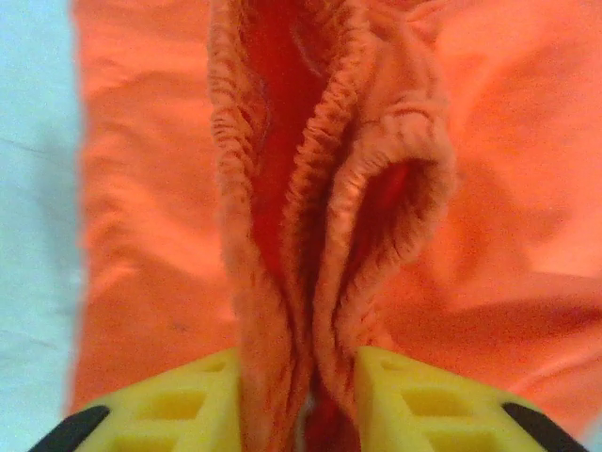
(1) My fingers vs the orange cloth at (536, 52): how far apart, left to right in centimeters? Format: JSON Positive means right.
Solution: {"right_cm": 11.3}
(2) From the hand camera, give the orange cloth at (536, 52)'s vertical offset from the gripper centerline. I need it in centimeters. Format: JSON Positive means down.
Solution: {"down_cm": -7.0}
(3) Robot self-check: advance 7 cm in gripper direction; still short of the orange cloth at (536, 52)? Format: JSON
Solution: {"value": true}
